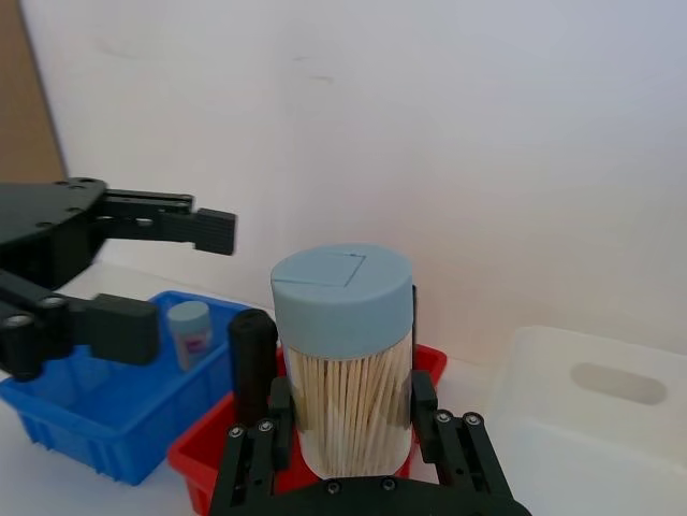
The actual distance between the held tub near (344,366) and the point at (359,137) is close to 427 mm.
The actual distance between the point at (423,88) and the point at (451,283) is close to 231 mm.
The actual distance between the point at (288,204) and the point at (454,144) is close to 245 mm.
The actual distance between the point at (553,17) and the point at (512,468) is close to 419 mm.
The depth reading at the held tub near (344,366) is 125 mm.
